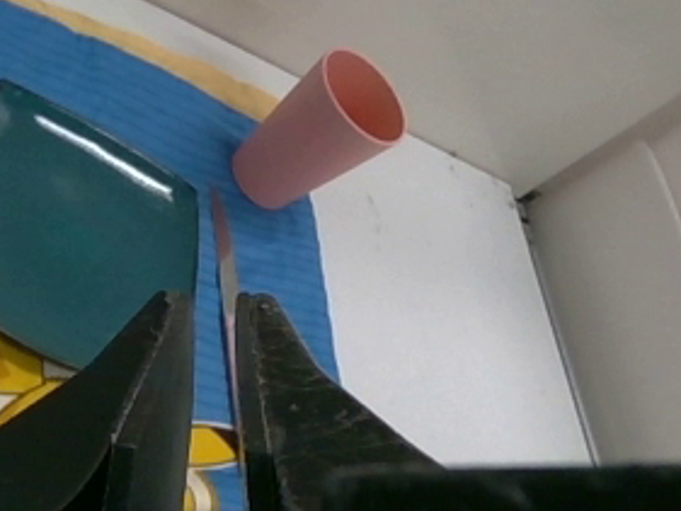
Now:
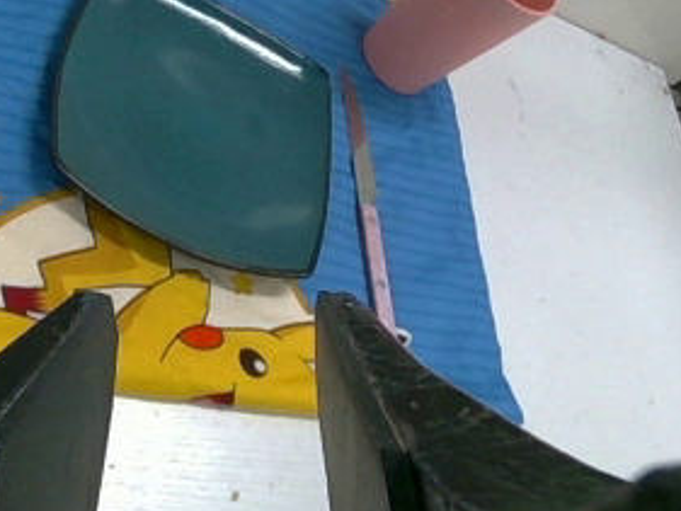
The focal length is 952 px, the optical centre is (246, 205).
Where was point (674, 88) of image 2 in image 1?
[520, 201]
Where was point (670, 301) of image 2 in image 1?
[512, 402]
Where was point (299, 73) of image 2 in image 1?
[169, 193]
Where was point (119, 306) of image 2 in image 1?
out of view
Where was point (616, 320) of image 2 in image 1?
[462, 421]
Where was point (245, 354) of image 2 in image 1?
hidden
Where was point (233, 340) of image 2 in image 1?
hidden
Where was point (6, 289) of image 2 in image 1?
out of view
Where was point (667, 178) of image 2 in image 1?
[512, 286]
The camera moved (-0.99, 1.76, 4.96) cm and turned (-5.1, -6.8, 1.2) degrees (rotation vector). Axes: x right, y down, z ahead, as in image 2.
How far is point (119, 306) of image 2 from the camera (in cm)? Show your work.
Same point in image 1: out of view, so can't triangulate
Depth: about 49.2 cm
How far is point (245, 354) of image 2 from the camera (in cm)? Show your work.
Same point in image 1: hidden, so can't triangulate
Depth: about 52.3 cm
